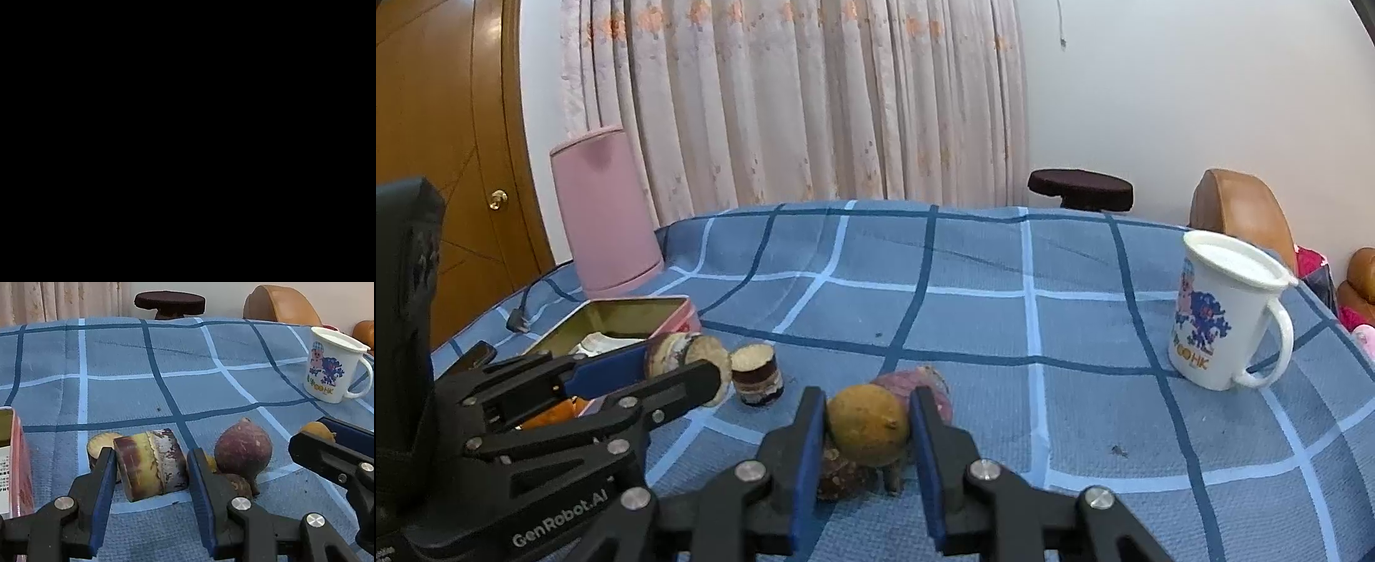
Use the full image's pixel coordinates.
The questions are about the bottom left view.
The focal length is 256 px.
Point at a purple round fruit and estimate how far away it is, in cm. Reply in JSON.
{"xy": [244, 454], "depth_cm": 17.6}
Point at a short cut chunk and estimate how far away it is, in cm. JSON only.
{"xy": [151, 464], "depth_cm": 10.7}
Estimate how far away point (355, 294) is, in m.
1.856
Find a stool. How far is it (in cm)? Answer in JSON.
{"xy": [170, 303], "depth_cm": 194.2}
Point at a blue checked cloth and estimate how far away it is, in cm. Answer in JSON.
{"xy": [147, 369], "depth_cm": 37.1}
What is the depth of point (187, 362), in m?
0.390
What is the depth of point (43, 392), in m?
0.313
